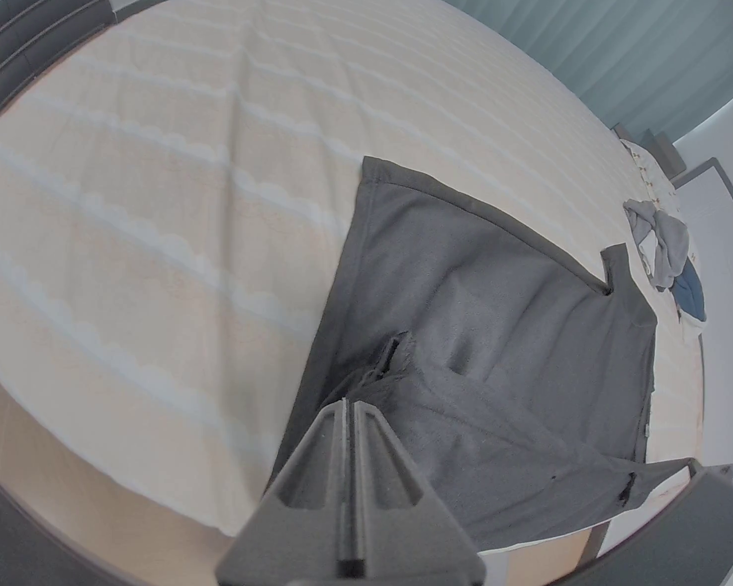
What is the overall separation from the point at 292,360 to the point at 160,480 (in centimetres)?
11.1

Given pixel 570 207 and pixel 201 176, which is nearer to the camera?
pixel 201 176

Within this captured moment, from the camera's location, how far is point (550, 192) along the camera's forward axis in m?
0.317

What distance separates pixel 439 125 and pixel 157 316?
33.4 cm

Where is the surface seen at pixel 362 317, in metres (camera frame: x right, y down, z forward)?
(-0.003, 0.016, 0.166)

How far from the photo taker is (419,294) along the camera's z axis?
0.183 metres

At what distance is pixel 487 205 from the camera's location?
231 mm

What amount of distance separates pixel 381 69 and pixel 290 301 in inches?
12.87

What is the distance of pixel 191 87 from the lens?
0.172m

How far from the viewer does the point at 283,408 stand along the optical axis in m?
0.140

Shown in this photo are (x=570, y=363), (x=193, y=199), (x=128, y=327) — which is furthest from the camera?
(x=570, y=363)

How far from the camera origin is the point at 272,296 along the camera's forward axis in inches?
6.10

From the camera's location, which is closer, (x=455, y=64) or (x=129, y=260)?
(x=129, y=260)

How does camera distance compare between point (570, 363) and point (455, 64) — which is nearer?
point (570, 363)

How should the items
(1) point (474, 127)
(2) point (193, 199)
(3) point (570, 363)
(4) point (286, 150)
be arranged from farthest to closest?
(1) point (474, 127), (3) point (570, 363), (4) point (286, 150), (2) point (193, 199)

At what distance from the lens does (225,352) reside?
0.442 feet

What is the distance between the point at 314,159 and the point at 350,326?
138 mm

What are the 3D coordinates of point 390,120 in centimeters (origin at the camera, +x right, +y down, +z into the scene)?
(2.8, -18.3, 23.9)

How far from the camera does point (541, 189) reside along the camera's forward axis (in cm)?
30.9

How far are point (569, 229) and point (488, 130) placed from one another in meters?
0.181

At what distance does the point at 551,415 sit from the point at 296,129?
0.350m

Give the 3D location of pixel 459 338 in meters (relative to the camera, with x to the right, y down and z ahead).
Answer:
(0.068, 0.034, 0.183)

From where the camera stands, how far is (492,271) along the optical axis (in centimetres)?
21.3
